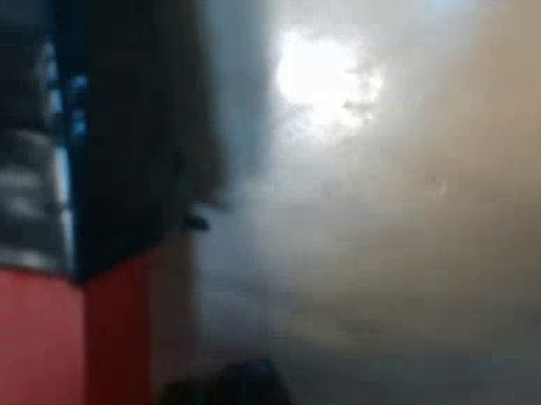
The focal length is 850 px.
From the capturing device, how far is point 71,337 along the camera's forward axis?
92 millimetres

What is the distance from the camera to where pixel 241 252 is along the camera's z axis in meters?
0.11

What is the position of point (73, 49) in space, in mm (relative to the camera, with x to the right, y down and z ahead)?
(-19, -15, 82)

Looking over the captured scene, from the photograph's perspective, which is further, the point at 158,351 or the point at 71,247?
the point at 158,351

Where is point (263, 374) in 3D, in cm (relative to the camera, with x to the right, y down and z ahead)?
(-0.1, 2.2, 10.7)

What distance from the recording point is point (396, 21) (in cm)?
9.4

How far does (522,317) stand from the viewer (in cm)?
9.9

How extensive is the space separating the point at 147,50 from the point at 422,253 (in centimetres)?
3.9

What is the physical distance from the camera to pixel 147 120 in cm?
9.4

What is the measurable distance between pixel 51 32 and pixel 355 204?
0.04 m

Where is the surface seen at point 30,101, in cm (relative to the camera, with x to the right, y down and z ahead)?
(-2.3, -1.0, 8.3)

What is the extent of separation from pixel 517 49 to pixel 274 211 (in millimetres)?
33

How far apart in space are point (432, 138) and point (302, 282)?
0.081 ft

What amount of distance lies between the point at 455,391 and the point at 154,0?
0.06m

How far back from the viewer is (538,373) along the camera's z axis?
0.10m

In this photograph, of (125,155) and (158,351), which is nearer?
(125,155)

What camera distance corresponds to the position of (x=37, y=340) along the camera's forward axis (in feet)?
0.31

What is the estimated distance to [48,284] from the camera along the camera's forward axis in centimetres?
9.1

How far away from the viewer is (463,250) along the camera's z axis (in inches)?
3.89

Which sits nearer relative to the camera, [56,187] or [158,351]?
[56,187]
